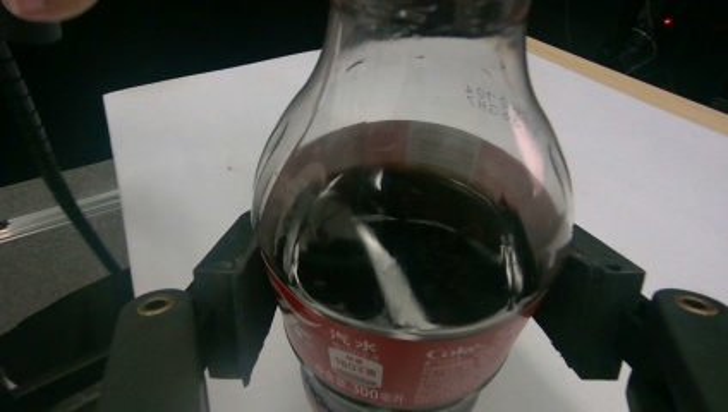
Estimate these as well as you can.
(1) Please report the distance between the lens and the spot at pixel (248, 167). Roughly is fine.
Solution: 0.31 m
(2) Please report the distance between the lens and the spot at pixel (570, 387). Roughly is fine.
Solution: 0.18 m
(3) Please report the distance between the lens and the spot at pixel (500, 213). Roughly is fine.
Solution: 0.06 m
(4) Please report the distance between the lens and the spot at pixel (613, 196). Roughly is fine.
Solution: 0.28 m
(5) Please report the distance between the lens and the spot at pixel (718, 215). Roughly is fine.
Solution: 0.27 m
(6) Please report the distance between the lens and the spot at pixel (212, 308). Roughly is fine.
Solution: 0.07 m
